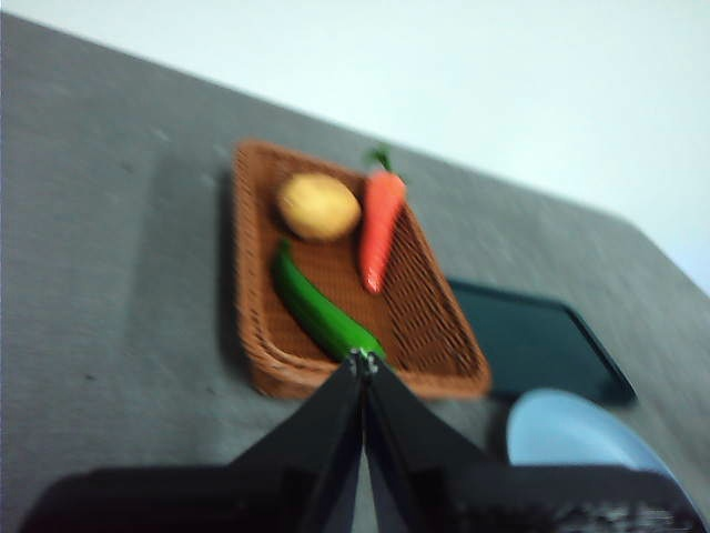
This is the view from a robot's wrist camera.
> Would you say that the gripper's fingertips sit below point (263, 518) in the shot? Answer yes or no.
No.
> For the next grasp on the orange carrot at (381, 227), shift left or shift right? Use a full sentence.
In the photo, the orange carrot at (381, 227) is found to the right of the gripper.
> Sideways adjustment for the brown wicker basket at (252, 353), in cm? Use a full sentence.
Laterally, the brown wicker basket at (252, 353) lies away from the gripper tips by 6.6 cm left.
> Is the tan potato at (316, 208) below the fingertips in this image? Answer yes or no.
No.
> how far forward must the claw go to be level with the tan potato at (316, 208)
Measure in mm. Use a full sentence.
Looking down the gripper's axis, the fingertips are behind the tan potato at (316, 208) by 336 mm.
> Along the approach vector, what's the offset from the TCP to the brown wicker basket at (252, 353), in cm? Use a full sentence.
The remaining forward travel before the fingers are even with the brown wicker basket at (252, 353) is 14.7 cm.
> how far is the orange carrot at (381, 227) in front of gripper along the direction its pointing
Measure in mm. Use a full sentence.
Moving straight along its axis, the tool tip reaches the level of the orange carrot at (381, 227) after 371 mm.
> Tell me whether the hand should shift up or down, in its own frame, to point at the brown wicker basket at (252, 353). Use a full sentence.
For pointing at the brown wicker basket at (252, 353), the required vertical shift in the gripper's frame is down.
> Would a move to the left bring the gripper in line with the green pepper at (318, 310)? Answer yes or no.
yes
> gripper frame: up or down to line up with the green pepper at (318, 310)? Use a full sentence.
For pointing at the green pepper at (318, 310), the required vertical shift in the gripper's own frame is down.
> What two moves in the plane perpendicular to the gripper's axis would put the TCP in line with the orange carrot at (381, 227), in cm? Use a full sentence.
To line the gripper up with the orange carrot at (381, 227) in its own frame, it should move 1.8 cm right and 6.7 cm down.
